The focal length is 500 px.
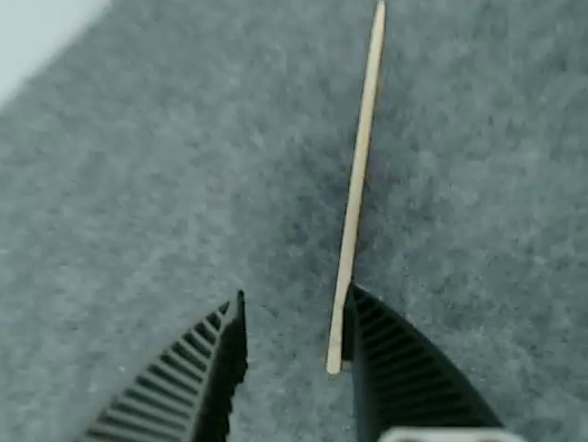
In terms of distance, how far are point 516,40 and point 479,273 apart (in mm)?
109

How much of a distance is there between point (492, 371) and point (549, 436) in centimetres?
2.8

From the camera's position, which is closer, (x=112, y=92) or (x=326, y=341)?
(x=326, y=341)

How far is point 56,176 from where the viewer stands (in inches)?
10.71

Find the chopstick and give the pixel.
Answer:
[359, 176]

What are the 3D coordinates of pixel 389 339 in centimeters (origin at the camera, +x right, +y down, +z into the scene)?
(2.0, 2.5, 10.8)

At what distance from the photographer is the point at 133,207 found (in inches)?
9.92

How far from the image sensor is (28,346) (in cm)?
24.1

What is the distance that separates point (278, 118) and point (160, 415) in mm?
181

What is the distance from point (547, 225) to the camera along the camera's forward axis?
0.652 feet

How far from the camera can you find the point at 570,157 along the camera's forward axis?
0.672 ft

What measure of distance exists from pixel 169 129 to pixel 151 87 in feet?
0.101

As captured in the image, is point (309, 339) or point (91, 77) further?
point (91, 77)

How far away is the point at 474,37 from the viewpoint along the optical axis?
0.764 feet

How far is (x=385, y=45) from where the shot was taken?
243mm

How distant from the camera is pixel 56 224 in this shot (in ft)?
0.858

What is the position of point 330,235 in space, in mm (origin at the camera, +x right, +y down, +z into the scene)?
(16, 6, 221)

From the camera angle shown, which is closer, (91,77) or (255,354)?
(255,354)
